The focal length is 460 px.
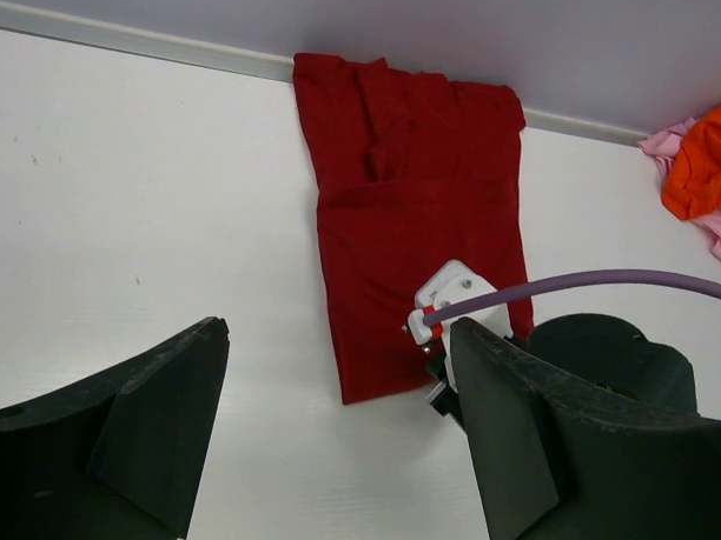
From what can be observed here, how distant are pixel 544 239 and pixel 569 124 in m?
0.20

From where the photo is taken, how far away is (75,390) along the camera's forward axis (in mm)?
87

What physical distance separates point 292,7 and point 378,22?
9.0 centimetres

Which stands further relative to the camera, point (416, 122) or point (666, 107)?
point (666, 107)

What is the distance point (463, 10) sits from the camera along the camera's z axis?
47.1 centimetres

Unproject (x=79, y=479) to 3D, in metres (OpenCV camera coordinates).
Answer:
(-0.043, 0.032, 0.070)

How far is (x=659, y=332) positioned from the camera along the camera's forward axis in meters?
0.55

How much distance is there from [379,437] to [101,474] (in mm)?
358

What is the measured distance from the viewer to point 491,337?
12.0 centimetres

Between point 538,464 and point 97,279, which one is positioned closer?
point 538,464

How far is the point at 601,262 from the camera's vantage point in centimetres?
55.8

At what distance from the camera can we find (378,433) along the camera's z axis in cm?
41.1

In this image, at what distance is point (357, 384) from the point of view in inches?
16.10

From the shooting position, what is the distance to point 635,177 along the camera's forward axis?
2.073ft

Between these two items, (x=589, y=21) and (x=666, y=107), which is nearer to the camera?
(x=589, y=21)

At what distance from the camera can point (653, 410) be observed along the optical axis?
7.4 cm

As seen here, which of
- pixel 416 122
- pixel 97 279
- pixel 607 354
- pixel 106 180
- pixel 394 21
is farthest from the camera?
pixel 416 122

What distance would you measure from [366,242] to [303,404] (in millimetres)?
166

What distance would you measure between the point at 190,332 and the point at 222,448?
0.28 meters

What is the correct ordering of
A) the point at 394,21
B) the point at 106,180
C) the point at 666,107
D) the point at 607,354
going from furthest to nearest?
1. the point at 666,107
2. the point at 394,21
3. the point at 106,180
4. the point at 607,354

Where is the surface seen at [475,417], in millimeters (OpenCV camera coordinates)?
(30, 39, 120)

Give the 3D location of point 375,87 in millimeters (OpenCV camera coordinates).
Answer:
(17, -207, 523)

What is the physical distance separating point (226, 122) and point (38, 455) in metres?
0.46
